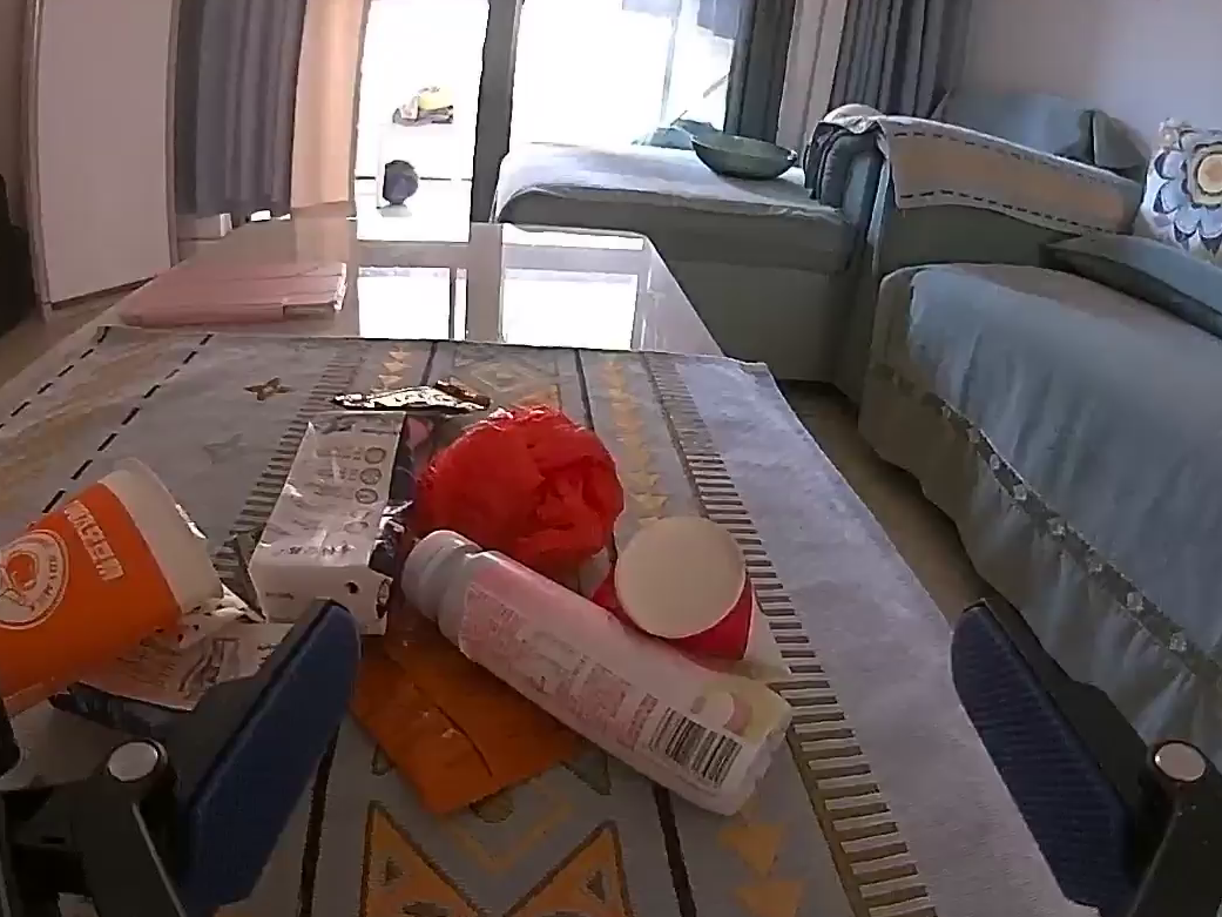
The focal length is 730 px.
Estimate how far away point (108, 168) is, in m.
1.59
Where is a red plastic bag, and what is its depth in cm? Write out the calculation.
Position in the image: (532, 487)
Endpoints: (438, 454), (618, 516)
Size in the image = √((618 − 438)² + (516 − 454)²) = 190 px
Actual size ≈ 10.2 cm
Depth = focal length × actual size ÷ size in the image = 730 × 10.2 ÷ 190 = 39.2 cm
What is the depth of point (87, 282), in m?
1.66
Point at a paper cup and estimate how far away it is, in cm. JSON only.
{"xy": [108, 572], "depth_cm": 19.4}
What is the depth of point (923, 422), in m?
1.21
